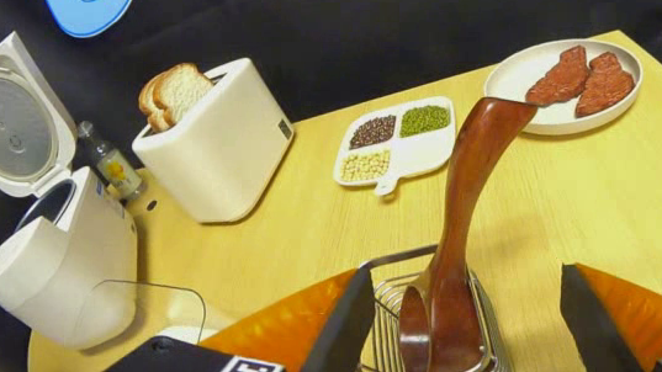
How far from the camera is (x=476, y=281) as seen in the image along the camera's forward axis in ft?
0.688

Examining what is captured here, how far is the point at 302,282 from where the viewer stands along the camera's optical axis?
0.396 meters

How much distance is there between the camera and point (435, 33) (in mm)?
619

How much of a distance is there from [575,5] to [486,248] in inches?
21.88

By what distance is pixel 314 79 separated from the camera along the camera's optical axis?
28.46 inches

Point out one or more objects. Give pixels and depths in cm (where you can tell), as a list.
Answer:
- wooden spoon (459, 226): 18.9 cm
- wire holder (437, 356)

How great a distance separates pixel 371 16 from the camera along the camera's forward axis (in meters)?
0.616

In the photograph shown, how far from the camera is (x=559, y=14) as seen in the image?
54.7 centimetres

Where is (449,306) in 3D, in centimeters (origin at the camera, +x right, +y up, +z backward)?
(5.6, -7.4, -19.5)

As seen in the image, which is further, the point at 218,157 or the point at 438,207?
the point at 218,157

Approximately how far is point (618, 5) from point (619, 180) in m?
0.510

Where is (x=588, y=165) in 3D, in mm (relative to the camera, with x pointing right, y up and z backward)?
(235, 12, -310)

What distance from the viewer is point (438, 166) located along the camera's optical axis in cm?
41.0

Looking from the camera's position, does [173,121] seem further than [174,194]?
No

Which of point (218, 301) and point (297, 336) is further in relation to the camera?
point (218, 301)

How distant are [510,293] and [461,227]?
0.418 ft

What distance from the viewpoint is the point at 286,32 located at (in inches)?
26.13

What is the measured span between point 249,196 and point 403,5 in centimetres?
42.9
